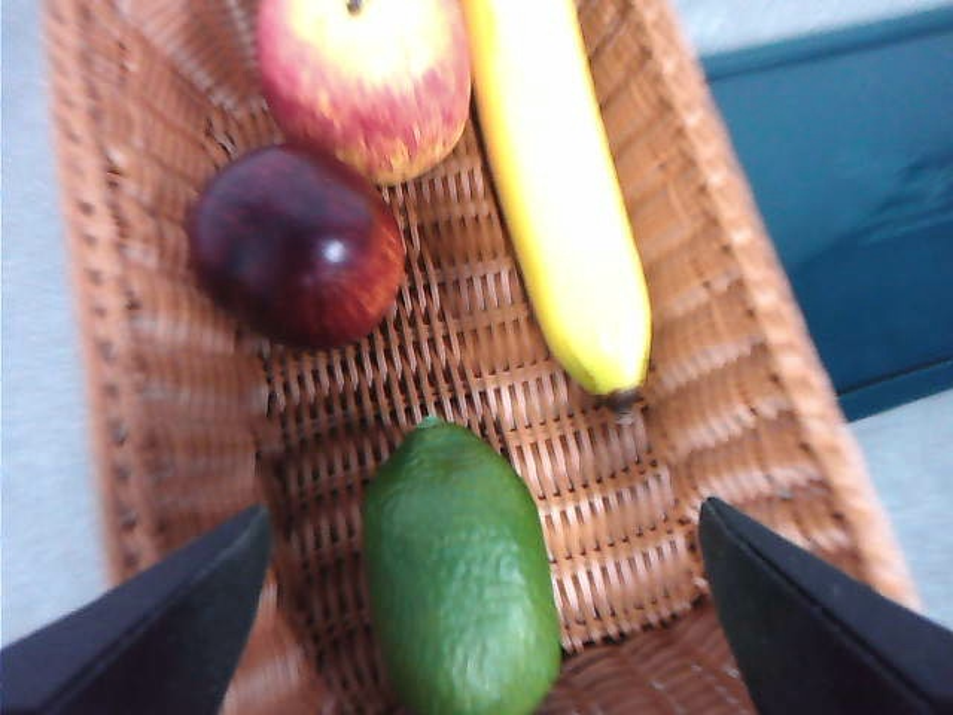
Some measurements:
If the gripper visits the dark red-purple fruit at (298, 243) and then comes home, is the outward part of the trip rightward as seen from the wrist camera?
no
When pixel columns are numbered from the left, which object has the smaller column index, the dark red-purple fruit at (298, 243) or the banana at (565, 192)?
the dark red-purple fruit
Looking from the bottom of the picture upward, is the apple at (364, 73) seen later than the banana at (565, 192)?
yes
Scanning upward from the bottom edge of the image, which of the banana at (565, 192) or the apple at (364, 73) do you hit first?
the banana
